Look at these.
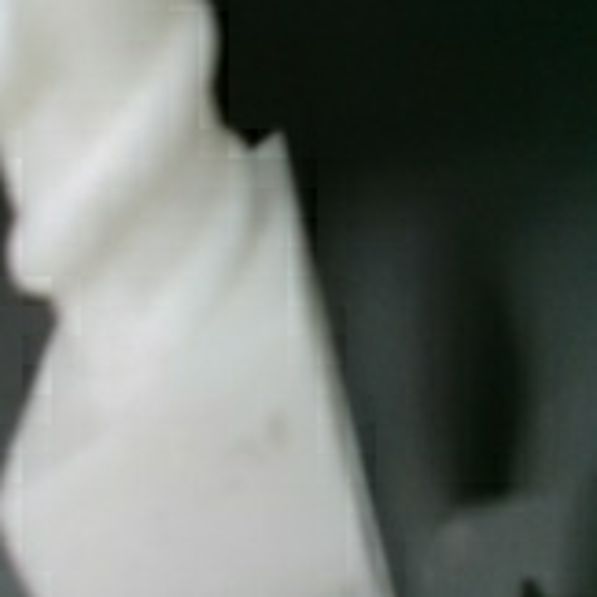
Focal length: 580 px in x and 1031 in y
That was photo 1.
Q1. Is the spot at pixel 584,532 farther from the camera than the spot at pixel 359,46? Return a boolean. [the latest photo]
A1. True

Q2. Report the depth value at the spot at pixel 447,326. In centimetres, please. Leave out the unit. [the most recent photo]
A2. 8.6

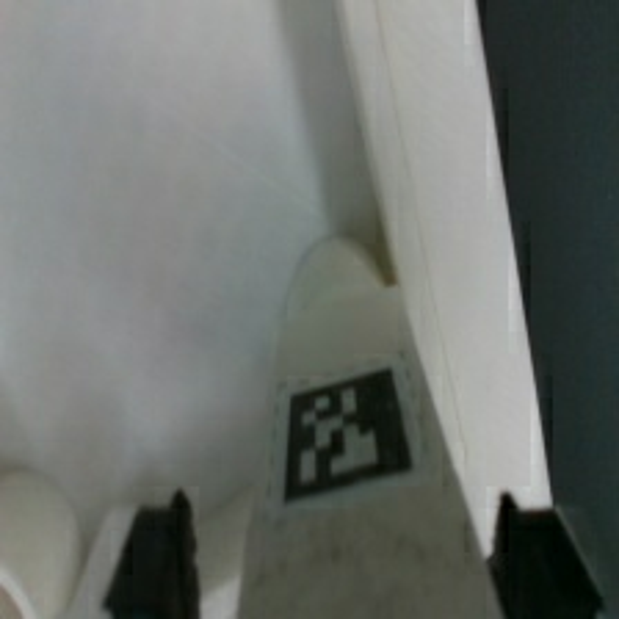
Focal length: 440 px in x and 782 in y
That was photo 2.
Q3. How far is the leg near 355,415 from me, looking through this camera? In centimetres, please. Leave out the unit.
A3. 8.2

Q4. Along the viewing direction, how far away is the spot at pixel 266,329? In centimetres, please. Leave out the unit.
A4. 14.2

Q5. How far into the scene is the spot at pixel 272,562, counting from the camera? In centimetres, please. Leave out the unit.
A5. 6.5

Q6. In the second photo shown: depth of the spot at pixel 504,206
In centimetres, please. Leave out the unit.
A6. 11.0

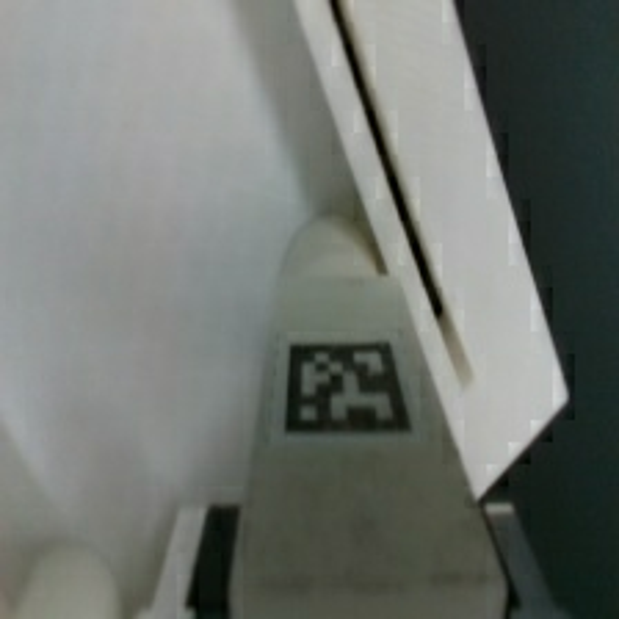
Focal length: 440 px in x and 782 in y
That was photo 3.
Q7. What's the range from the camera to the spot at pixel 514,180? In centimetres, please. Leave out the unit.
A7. 14.1

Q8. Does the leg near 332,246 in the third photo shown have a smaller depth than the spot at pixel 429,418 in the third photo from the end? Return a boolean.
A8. False

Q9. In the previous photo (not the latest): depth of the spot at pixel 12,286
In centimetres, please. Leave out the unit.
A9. 13.6

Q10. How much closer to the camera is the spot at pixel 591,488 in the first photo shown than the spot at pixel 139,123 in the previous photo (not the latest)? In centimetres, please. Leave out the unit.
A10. 3.3

